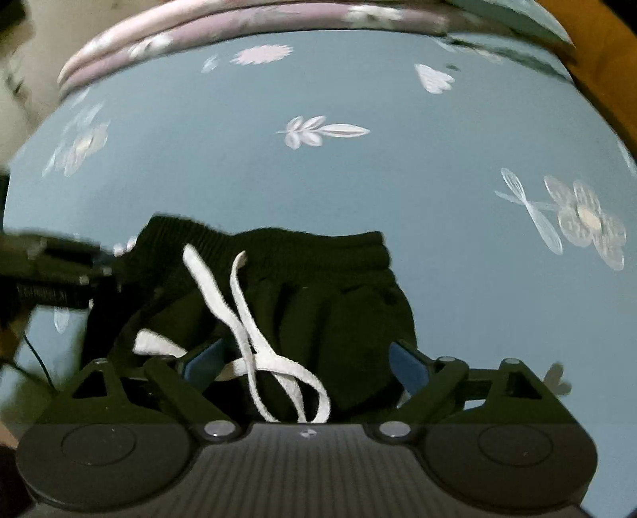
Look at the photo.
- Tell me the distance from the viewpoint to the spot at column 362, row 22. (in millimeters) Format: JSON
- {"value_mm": 615}
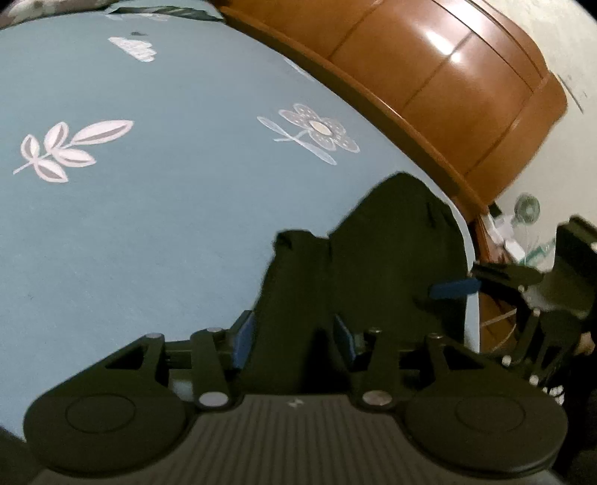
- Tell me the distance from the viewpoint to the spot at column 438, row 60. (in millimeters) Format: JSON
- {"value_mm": 558}
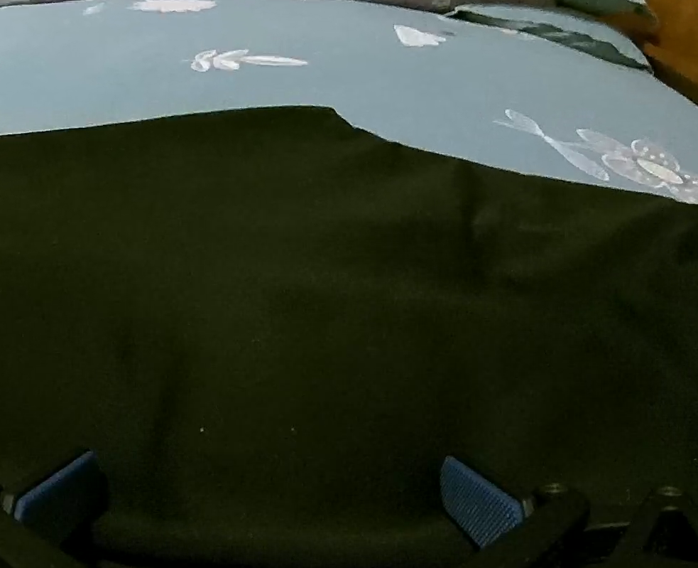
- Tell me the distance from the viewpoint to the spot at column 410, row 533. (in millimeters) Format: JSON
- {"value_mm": 125}
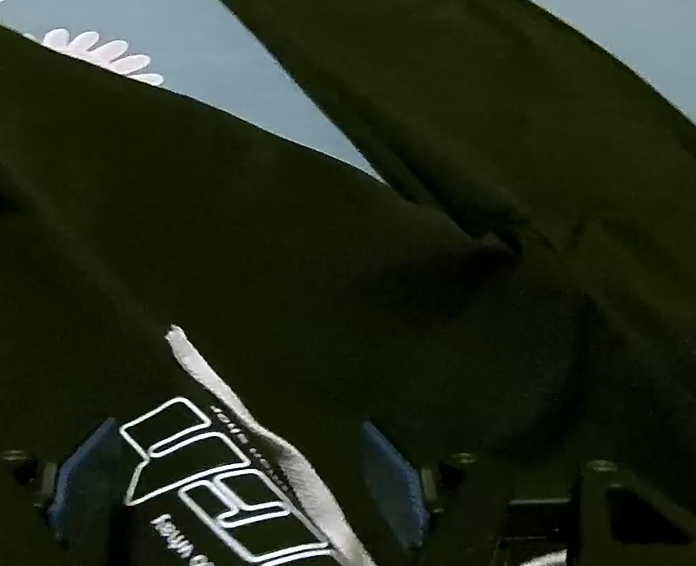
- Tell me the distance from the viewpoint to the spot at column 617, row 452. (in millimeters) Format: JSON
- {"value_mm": 221}
